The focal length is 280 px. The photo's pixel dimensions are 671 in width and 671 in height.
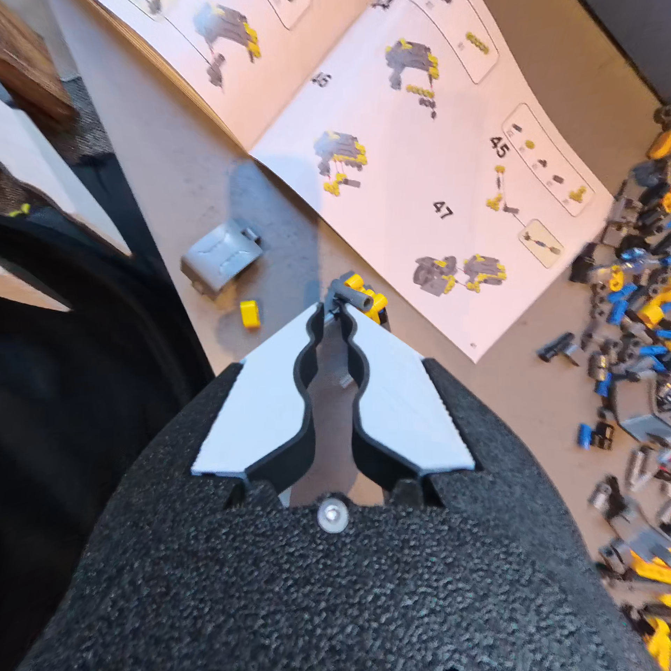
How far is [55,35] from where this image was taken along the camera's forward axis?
0.692 m

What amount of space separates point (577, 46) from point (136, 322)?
0.322 metres

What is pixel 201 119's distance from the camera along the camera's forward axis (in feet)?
0.493

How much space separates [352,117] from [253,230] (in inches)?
3.00

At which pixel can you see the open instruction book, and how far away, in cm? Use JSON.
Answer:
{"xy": [417, 181], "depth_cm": 15.4}

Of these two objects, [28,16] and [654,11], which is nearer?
[654,11]

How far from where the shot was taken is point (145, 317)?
0.703 ft

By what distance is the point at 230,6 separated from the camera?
4.72 inches

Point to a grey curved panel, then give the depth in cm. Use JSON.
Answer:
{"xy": [221, 259], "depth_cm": 14.5}

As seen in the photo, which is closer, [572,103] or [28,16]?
[572,103]

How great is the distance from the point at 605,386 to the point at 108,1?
0.330 metres

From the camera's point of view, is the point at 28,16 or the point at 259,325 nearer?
the point at 259,325

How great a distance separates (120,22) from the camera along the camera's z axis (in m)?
0.125

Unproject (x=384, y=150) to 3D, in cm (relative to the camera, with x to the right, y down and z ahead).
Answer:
(2.5, -9.6, 14.6)

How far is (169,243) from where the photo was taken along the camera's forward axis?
0.521 feet

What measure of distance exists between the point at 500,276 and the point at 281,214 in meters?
0.136

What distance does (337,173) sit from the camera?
0.477ft

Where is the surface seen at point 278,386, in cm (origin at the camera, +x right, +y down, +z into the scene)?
(-1.7, 1.5, 8.6)

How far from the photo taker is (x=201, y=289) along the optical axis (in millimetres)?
156
